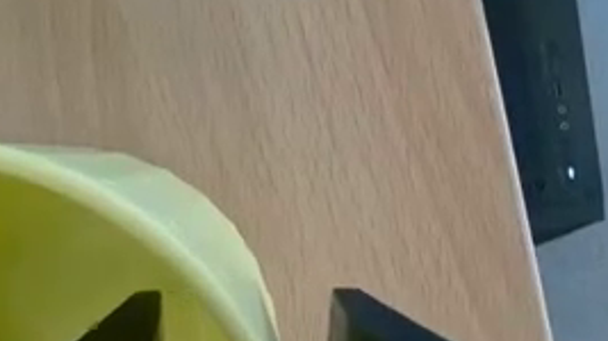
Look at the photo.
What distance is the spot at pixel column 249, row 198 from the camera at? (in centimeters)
I'd estimate 16.7 cm.
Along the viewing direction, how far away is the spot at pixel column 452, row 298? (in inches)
The depth is 6.8 in.
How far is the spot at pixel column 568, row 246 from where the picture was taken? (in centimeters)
121.1 cm, roughly.
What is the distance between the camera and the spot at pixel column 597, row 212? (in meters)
The depth is 0.694 m.
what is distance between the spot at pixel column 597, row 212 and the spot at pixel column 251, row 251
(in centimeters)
Looks like 59.0 cm.
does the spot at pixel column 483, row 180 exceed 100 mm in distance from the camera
yes
